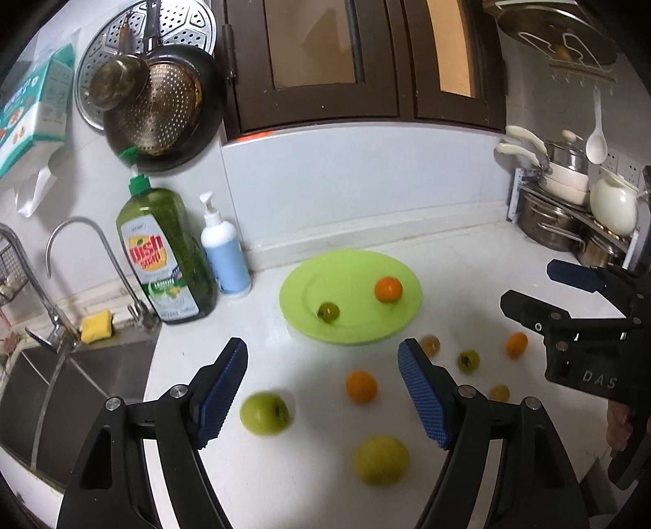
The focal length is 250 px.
The camera depth at the spot at pixel (365,319) is 35.0 cm.
Along the camera's viewing axis, the spot at pixel (328,432) is 22.6 cm out.
Of the spot at pixel (415,167) and the spot at pixel (408,422), the shallower in depth is the spot at pixel (408,422).
A straight line from the spot at pixel (330,486) to the spot at pixel (415,167) would be 54.7 cm long.
Of the spot at pixel (143,226) and the spot at pixel (330,486), the lower depth value goes to the spot at pixel (330,486).
The direct distance between the spot at pixel (365,319) and the spot at pixel (408,422) works out to 16.0 cm.
